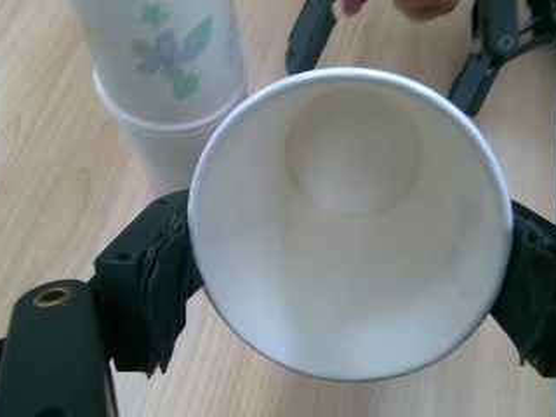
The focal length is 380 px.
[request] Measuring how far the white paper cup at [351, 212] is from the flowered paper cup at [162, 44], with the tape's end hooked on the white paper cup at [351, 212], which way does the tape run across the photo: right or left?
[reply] left
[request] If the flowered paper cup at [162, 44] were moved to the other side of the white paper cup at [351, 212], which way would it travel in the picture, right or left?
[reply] right
